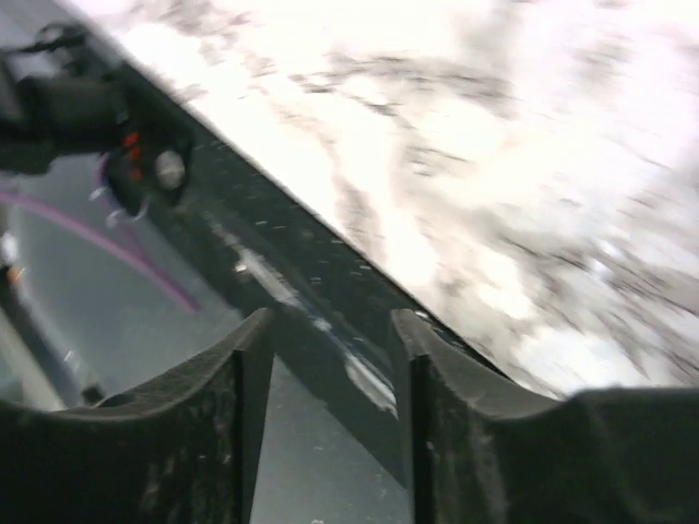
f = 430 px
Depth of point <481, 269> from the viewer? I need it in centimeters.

It's roughly 21.4 cm from the lens.

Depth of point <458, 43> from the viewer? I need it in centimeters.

It's roughly 19.0 cm from the lens.

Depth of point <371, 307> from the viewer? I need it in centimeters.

It's roughly 26.6 cm from the lens.

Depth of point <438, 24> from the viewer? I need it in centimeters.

It's roughly 19.2 cm from the lens.

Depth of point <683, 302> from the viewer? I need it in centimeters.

It's roughly 16.7 cm from the lens.

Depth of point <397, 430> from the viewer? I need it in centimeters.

It's roughly 28.1 cm from the lens.

